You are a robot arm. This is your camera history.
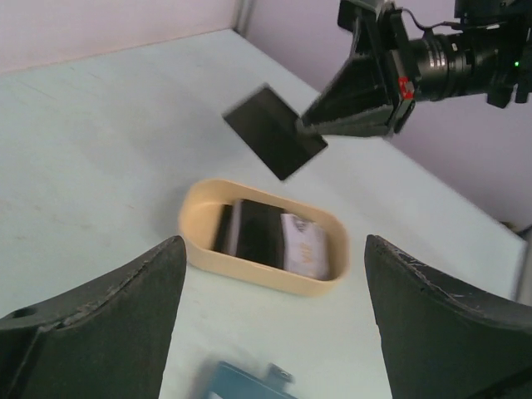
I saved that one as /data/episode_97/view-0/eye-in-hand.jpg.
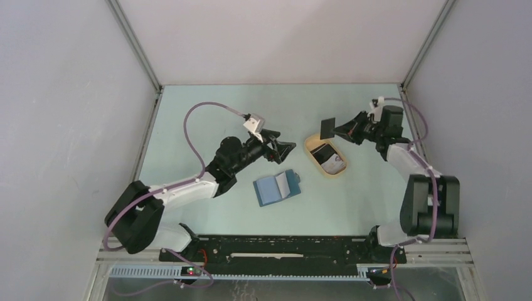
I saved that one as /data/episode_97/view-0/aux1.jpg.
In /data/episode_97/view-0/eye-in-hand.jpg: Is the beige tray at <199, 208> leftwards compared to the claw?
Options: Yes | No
Yes
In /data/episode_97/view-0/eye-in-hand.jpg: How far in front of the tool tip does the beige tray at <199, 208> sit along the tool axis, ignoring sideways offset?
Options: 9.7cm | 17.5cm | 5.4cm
17.5cm
